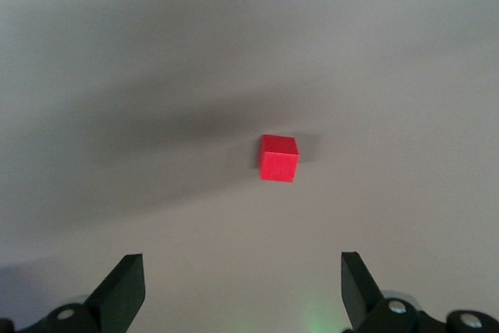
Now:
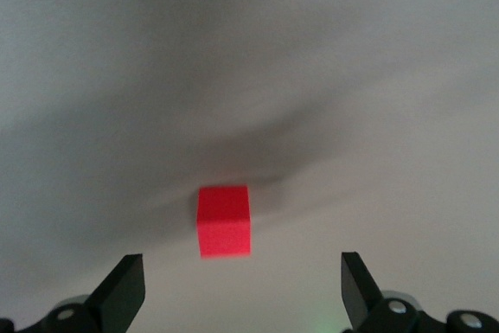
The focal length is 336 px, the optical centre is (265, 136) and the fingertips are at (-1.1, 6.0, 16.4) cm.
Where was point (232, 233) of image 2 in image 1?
[284, 162]
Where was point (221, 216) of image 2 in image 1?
[279, 149]
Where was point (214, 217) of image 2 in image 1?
[274, 149]
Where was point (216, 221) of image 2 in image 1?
[276, 152]
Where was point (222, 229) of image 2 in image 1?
[278, 158]
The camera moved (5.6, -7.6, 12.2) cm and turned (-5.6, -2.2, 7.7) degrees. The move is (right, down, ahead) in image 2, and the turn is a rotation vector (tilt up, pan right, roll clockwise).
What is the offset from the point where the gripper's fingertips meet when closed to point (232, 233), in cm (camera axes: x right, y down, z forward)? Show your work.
Same point in image 1: (284, 162)
Lens distortion: small
Without the rotation = (284, 162) rotated by (5.6, 2.2, -7.7) degrees = (298, 126)
Shift in y = 126 - 233 = -107 px
Pixels from centre = 126 - 136 = -10 px
Depth = (focal length * move down - pixels from centre * move ahead) / shift = (336 * (-7.6) - (-10) * 12.2) / (-107) = (-2553.6 - (-122)) / (-107) = -2431.6 / (-107) = 22.7 cm
Right of the camera = (x - centre x) * depth / focal length = (232 - 265) * 22.7 / 336 = -2.2 cm
Down from the camera = (y - centre y) * depth / focal length = (233 - 136) * 22.7 / 336 = 6.6 cm
From the fingertips = (right, down, depth) - fingertips = (-2.2, 6.6, 22.7) - (-1.1, 6.0, 16.4) = (-1.1, 0.6, 6.3) cm
Between the fingers? no
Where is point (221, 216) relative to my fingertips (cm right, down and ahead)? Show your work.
Same point in image 1: (279, 149)
Lens distortion: small
Without the rotation = (279, 149) rotated by (5.6, 2.2, -7.7) degrees = (291, 113)
Shift in y = 113 - 216 = -103 px
Pixels from centre = 113 - 136 = -23 px
Depth = (focal length * move down - pixels from centre * move ahead) / shift = (336 * (-7.6) - (-23) * 12.2) / (-103) = (-2553.6 - (-280.6)) / (-103) = -2273 / (-103) = 22.1 cm
Right of the camera = (x - centre x) * depth / focal length = (221 - 265) * 22.1 / 336 = -2.9 cm
Down from the camera = (y - centre y) * depth / focal length = (216 - 136) * 22.1 / 336 = 5.3 cm
From the fingertips = (right, down, depth) - fingertips = (-2.9, 5.3, 22.1) - (-1.1, 6.0, 16.4) = (-1.8, -0.7, 5.7) cm
Between the fingers? no
